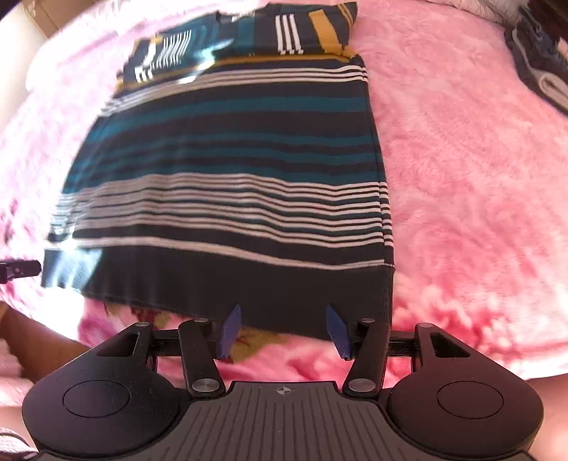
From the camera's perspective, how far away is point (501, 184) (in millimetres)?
223

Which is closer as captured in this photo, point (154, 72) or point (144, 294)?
point (144, 294)

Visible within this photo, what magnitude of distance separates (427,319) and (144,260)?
268 millimetres

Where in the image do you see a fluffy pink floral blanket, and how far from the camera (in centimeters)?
(462, 184), 23.0 centimeters

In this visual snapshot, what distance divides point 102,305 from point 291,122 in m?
0.293

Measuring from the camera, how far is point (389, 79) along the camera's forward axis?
293 millimetres

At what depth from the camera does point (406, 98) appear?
0.913 ft

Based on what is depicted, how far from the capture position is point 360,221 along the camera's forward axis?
22.4cm

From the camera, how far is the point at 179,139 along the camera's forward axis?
0.282 metres

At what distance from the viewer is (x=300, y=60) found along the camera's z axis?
32.0 cm

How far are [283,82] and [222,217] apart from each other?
0.209 meters

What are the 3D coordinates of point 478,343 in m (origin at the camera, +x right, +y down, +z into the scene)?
(0.170, 0.088, 0.177)

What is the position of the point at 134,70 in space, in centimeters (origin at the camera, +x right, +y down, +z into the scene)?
(-28.7, -32.6, 34.9)

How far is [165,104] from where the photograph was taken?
12.38 inches

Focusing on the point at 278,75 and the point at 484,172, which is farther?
the point at 278,75

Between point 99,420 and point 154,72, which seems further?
point 154,72

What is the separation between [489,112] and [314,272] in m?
0.344

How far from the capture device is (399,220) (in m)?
0.226
